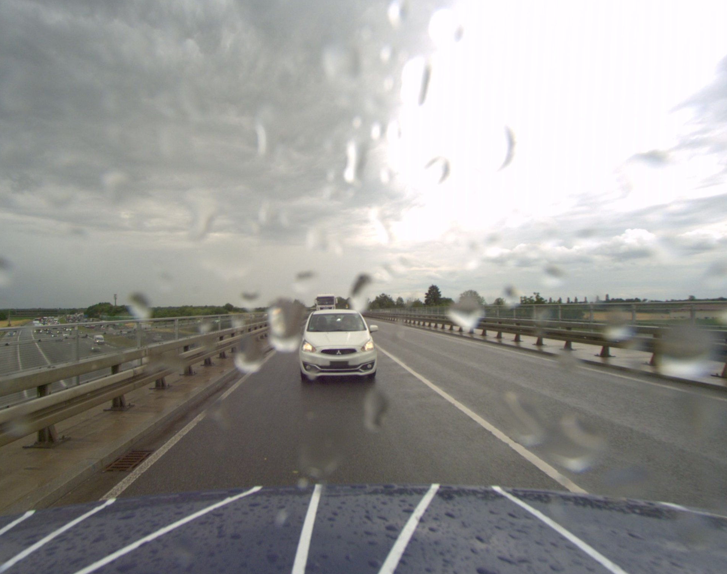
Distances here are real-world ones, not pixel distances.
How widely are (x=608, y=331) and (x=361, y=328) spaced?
6158 mm

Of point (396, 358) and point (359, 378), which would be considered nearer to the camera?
point (359, 378)

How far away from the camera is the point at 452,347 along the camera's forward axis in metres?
13.5

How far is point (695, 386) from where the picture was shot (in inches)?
267

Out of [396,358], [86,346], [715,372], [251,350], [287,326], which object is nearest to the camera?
[86,346]

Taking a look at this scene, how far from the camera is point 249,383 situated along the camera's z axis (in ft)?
24.4

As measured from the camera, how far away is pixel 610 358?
9.86 metres

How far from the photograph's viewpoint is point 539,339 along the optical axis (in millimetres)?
11589

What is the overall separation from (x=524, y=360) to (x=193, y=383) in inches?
347

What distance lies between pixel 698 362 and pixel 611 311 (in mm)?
7075

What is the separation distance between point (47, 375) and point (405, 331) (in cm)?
1830

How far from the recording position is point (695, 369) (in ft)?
27.3

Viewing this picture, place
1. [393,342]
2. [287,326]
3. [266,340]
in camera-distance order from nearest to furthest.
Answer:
[393,342]
[266,340]
[287,326]

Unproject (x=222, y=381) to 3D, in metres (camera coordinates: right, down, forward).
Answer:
(-3.18, 2.10, 7.26)

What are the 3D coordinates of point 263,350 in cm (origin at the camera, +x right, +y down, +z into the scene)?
(-379, 238, 1247)

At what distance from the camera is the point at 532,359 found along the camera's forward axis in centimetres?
1036

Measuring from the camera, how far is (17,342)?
400cm

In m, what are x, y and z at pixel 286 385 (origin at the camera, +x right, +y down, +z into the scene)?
(-1.69, 2.13, 7.18)

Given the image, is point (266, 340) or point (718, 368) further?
point (266, 340)

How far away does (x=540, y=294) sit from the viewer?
69007 millimetres

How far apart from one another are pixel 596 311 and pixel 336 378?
11459mm

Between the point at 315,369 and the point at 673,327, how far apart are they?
11108mm

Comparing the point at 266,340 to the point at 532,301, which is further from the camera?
the point at 532,301
